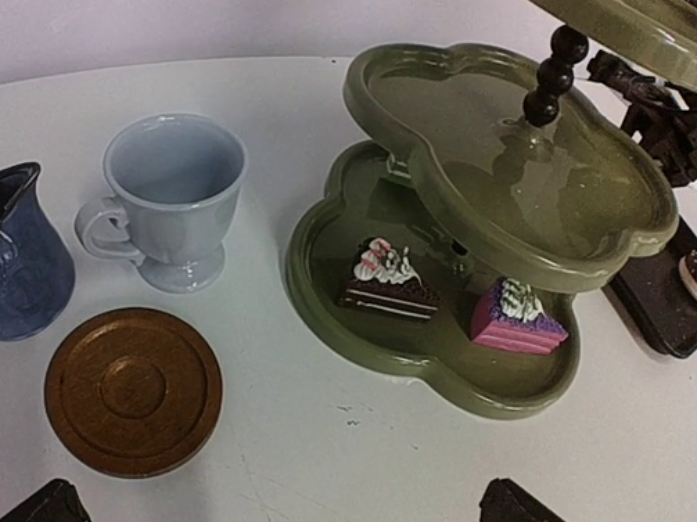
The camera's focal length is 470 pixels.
Is the straight-line separation between the brown saucer near (133, 378) and the gripper's fingertips at most 20 inches? Yes or no?
=> Yes
Toward which side of the picture must the dark-blue cup be pushed to come into line with the gripper?
=> Right
To reach the brown saucer near (133, 378) in this image, which way should the dark-blue cup go vertically?
=> Down
